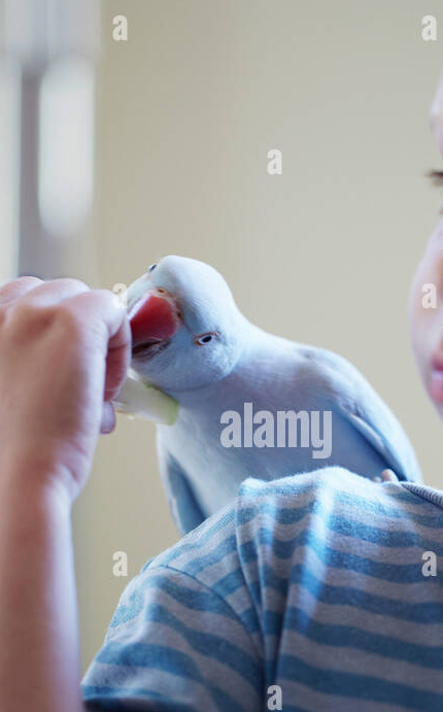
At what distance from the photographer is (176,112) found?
1223 mm

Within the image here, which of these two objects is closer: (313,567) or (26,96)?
(313,567)

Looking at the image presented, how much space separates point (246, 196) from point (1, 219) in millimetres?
265

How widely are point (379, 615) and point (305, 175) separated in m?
0.79

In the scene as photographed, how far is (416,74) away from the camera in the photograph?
115 centimetres

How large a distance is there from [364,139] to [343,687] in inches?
32.4

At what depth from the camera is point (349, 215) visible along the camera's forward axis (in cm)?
115

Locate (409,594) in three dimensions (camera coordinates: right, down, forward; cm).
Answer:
(8, 10, 44)

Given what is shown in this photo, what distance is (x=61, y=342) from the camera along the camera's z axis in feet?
1.39

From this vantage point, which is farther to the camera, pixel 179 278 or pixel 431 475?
pixel 431 475

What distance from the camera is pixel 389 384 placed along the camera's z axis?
119 cm

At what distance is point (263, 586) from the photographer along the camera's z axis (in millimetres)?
434

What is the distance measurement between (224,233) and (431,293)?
79 centimetres

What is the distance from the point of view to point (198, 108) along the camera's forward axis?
121 cm

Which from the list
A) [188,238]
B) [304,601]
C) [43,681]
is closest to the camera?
[43,681]

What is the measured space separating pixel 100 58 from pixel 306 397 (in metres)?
0.63

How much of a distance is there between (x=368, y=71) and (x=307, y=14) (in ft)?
0.30

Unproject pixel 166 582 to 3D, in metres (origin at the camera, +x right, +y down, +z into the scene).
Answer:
(-0.02, 0.09, 0.44)

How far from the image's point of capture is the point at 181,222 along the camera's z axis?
121cm

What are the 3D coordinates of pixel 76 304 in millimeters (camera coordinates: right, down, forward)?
(-56, -20, 445)

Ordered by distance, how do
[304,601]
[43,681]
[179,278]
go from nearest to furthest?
[43,681]
[304,601]
[179,278]

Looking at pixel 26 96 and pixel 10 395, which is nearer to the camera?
pixel 10 395

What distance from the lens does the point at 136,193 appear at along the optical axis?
1232 millimetres
